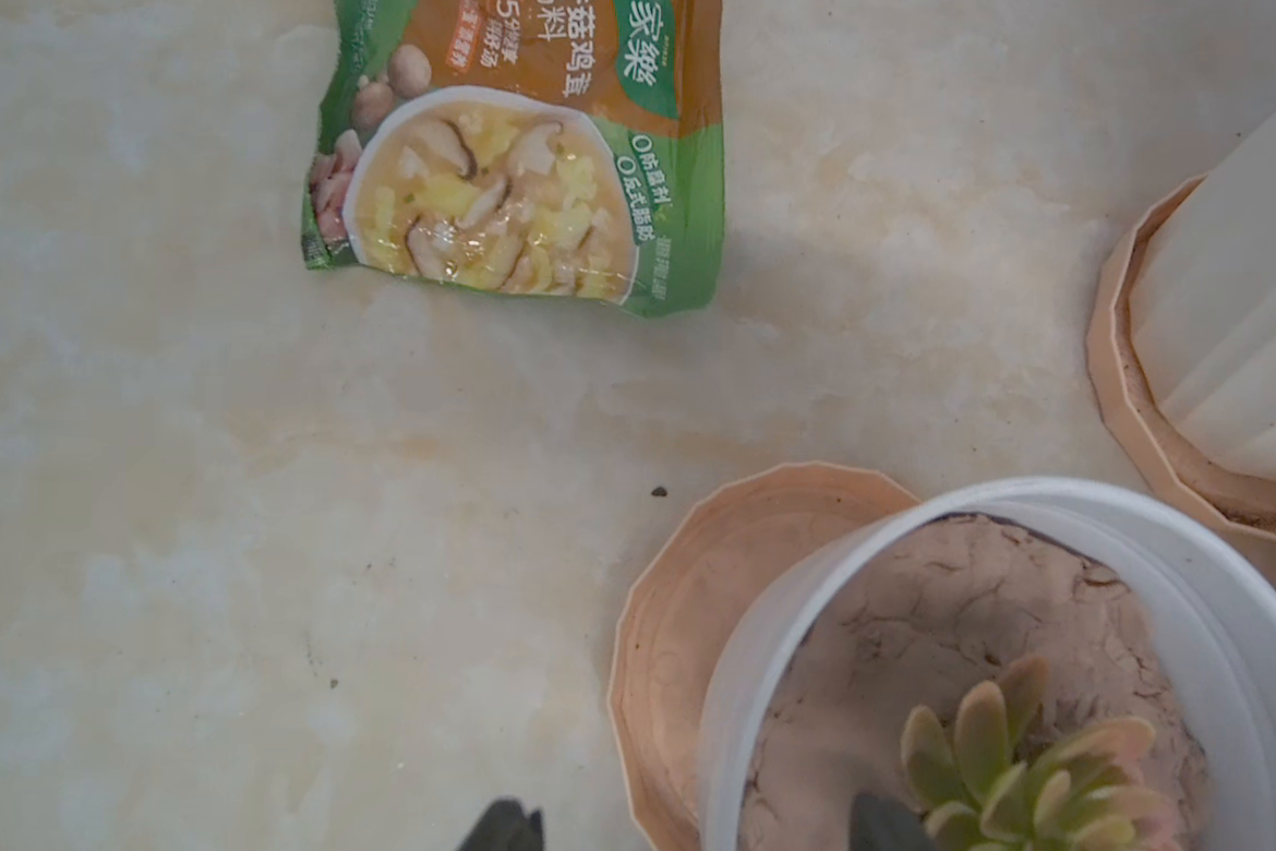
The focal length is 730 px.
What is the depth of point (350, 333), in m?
0.255
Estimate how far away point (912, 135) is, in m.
0.293
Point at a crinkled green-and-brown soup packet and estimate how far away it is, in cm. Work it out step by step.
Position in the image: (515, 165)
Endpoints: (324, 100), (721, 131)
Apparent size = √((721 − 324)² + (131 − 100)²) = 398 px
Real size ≈ 14.0 cm
Depth = focal length × real size / apparent size = 730 × 14.0 / 398 = 25.7 cm
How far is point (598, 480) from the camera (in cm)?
25.3
